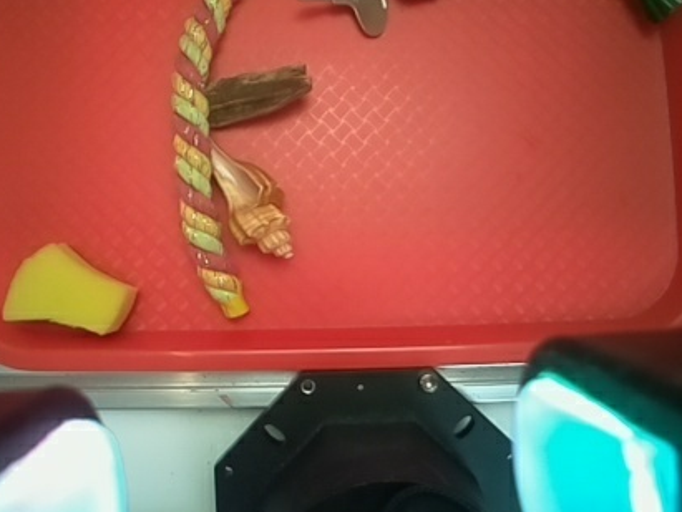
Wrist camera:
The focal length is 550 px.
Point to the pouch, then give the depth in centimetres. not in the image
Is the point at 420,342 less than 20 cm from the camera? nope
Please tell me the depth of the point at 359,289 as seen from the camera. 28.4 cm
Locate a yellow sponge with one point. 67,290
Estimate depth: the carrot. not in this picture
